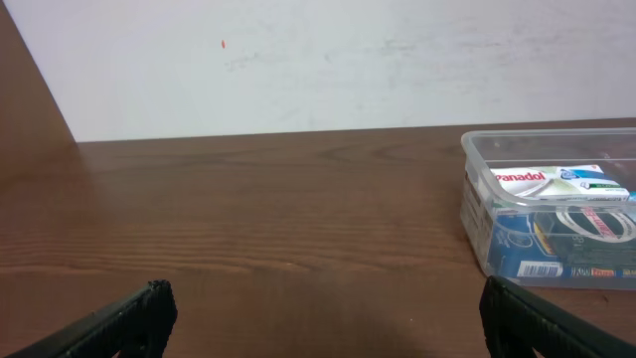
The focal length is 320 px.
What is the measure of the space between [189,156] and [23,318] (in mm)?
328

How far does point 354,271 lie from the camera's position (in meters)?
0.317

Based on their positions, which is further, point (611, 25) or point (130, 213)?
point (611, 25)

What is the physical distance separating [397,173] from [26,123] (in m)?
0.674

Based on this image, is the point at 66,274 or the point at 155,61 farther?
the point at 155,61

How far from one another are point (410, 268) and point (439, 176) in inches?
7.23

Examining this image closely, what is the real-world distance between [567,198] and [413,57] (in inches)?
13.56

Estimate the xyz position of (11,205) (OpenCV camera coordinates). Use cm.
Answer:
(-46.1, 3.8, 47.7)

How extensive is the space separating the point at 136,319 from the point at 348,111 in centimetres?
56.0

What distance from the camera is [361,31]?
0.529 metres

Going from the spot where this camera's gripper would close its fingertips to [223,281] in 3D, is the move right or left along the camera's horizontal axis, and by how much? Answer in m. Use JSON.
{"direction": "left", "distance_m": 0.095}

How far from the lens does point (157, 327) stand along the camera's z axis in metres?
0.087

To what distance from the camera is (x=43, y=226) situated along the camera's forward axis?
424mm

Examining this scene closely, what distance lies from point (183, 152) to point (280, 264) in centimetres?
35.9

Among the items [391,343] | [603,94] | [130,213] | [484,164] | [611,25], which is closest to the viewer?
[391,343]

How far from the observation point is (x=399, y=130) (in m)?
0.597

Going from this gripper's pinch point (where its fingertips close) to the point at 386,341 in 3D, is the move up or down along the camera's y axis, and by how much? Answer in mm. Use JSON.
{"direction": "down", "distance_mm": 93}

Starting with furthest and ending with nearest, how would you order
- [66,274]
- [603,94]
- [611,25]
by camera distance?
[603,94]
[611,25]
[66,274]

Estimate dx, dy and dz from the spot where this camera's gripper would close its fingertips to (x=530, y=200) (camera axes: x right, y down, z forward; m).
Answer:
(0.158, -0.018, 0.144)

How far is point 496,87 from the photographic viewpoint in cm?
56.0

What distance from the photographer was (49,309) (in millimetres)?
303

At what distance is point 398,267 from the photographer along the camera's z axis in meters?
0.318

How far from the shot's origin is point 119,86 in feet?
2.001

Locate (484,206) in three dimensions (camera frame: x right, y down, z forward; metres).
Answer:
(0.146, 0.024, 0.285)

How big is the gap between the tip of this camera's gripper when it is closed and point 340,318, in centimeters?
19.8

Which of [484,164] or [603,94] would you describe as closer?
[484,164]

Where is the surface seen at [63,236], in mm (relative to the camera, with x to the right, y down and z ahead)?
(-323, 71, 401)
